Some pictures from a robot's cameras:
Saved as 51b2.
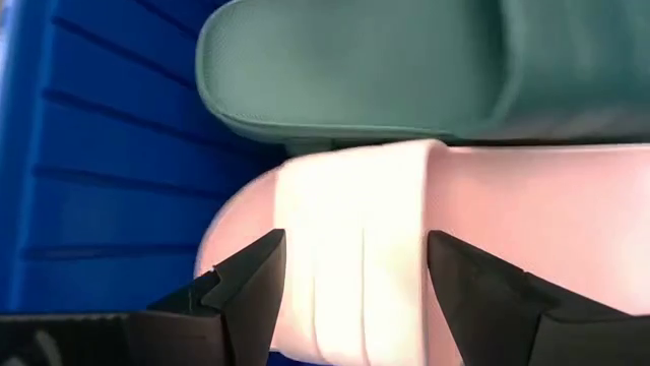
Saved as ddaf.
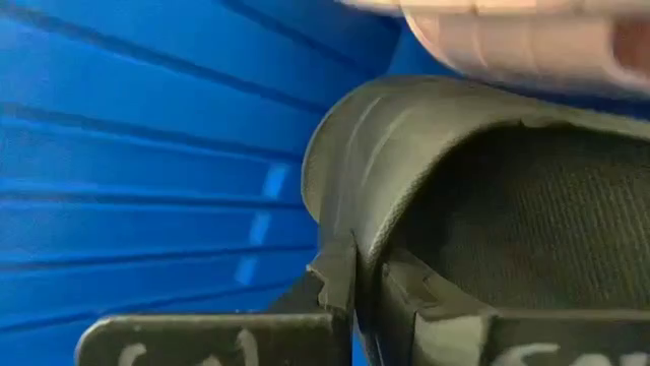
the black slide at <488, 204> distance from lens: 15 centimeters.
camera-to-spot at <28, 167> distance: 12 centimeters.
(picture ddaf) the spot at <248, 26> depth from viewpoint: 14 centimeters.
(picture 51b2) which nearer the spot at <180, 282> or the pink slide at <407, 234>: The pink slide at <407, 234>.
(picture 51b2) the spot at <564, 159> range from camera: 15 centimeters.
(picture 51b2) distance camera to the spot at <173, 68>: 18 centimeters.
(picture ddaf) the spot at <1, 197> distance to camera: 12 centimeters.
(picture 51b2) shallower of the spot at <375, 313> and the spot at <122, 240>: The spot at <375, 313>.
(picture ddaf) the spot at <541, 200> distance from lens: 14 centimeters.
